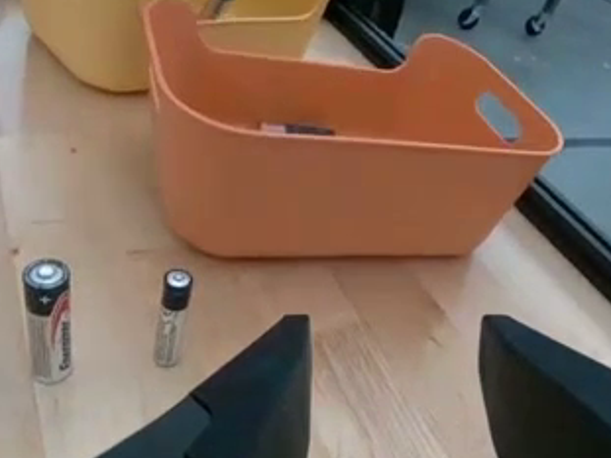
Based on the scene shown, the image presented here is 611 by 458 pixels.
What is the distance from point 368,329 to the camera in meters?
0.29

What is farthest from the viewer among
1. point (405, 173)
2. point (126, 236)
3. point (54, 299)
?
point (126, 236)

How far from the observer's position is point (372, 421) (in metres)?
0.25

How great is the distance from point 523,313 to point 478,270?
0.115 ft

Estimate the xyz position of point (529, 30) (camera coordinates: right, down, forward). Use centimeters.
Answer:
(137.6, -121.6, 385.4)

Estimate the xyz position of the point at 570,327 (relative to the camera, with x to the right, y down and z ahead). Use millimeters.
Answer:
(141, 52, 332)

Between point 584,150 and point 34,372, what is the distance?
2.82 meters

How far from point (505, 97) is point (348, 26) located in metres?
0.25

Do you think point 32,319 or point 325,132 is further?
point 325,132

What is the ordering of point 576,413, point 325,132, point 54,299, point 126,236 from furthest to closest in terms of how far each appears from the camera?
1. point 325,132
2. point 126,236
3. point 54,299
4. point 576,413

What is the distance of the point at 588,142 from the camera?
9.121 ft

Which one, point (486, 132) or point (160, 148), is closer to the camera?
point (160, 148)

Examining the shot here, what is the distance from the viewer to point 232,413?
0.234ft

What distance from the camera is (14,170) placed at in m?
0.32

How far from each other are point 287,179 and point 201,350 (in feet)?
0.26

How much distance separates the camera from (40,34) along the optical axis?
411 mm

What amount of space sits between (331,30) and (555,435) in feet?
1.80

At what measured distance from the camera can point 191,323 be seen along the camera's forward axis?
273mm

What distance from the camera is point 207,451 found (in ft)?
0.21

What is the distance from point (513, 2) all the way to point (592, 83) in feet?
3.73

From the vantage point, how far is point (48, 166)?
331mm

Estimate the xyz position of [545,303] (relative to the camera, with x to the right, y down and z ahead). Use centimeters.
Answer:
(13.1, 4.1, 34.2)

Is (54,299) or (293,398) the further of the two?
(54,299)
